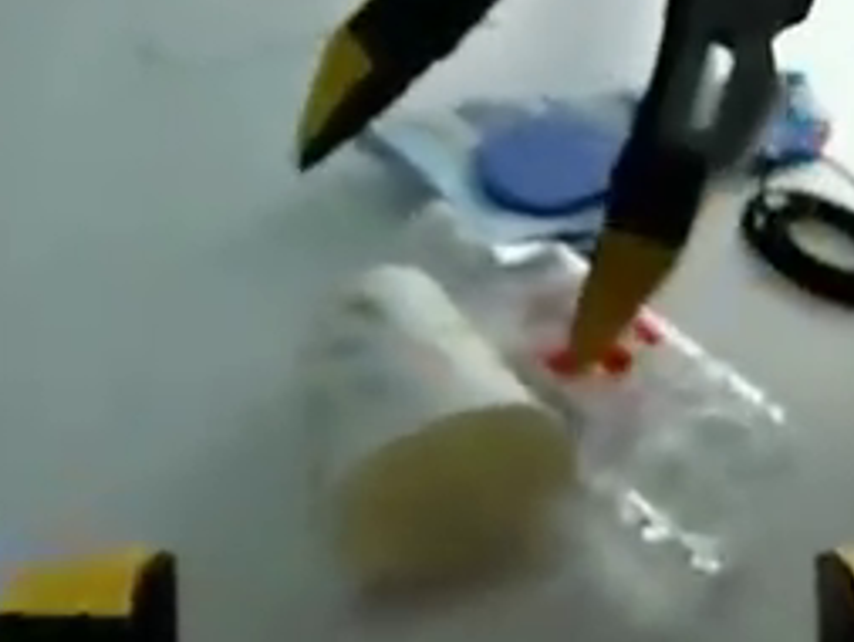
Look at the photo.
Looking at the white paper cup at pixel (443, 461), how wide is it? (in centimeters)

5.9 cm

